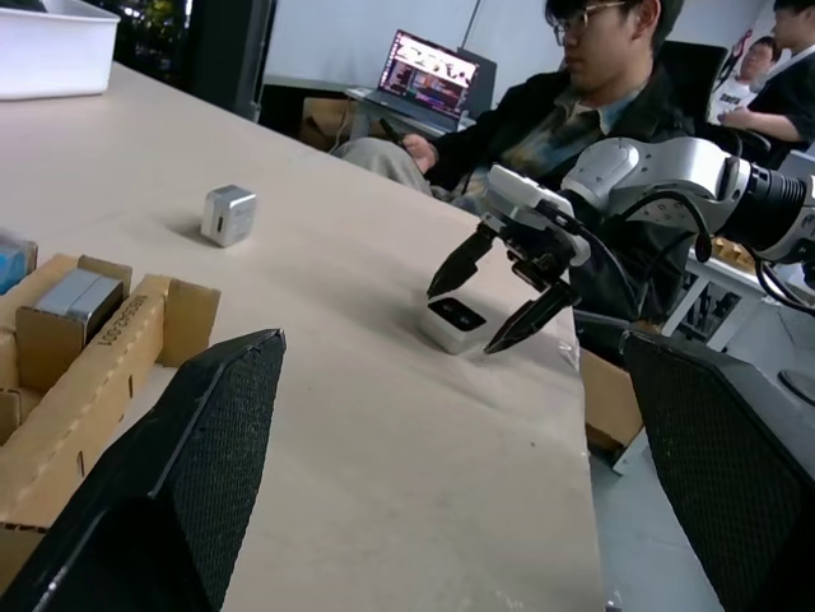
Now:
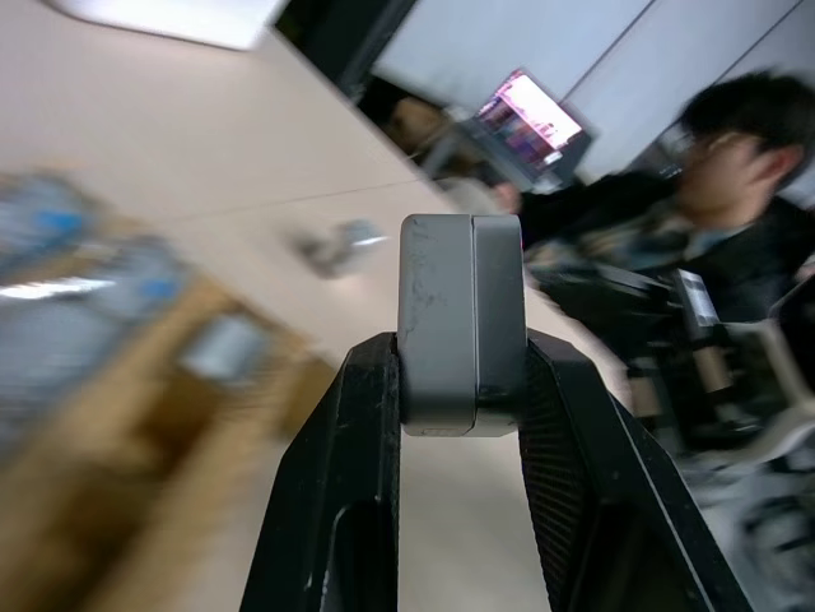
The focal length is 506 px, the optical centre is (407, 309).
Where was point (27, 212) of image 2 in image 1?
out of view
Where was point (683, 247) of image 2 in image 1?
[595, 126]
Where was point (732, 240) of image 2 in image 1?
[635, 102]
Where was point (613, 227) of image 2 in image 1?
[528, 135]
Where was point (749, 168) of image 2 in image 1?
[627, 27]
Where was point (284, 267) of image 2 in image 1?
[172, 247]
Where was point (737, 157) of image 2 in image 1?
[610, 23]
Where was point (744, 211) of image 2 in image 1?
[637, 70]
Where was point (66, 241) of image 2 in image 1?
out of view
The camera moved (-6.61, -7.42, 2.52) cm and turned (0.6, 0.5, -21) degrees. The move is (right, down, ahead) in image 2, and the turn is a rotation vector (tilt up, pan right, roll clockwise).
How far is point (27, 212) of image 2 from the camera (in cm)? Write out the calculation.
In image 1: out of view, so can't triangulate
Depth ≈ 18.4 cm
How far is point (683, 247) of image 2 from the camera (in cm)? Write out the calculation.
In image 1: (595, 126)
Lens distortion: small
Corrected for the turn = (595, 126) rotated by (-0.6, -0.5, 21) degrees = (641, 211)
Shift in x = 641 − 683 = -42 px
Pixels from centre = 641 − 407 = 234 px
Depth = (focal length × move right − pixels from centre × move ahead) / shift = (506 × (-6.61) − 234 × 2.52) / (-42) = (-3344.66 − 589.68) / (-42) = -3934.34 / (-42) = 93.7 cm
